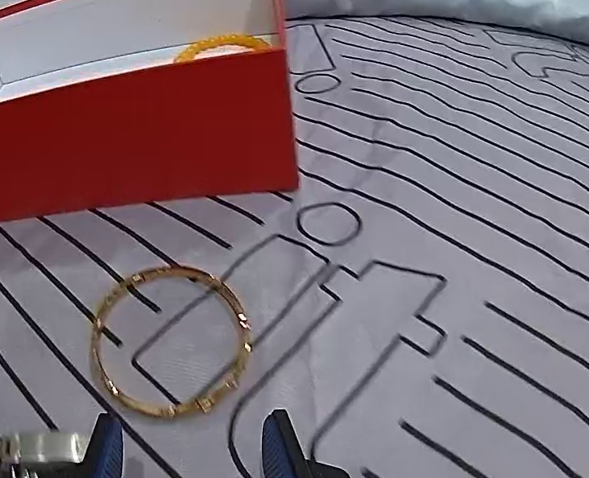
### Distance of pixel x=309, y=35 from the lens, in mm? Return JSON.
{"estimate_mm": 331}

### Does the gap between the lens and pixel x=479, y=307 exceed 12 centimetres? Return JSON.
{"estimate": true}

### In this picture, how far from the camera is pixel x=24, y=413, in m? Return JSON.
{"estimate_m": 0.146}

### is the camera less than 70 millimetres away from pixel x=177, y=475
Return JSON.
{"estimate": false}

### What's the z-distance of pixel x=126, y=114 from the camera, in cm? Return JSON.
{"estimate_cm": 18.1}

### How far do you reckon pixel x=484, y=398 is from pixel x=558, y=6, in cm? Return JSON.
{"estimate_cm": 33.9}

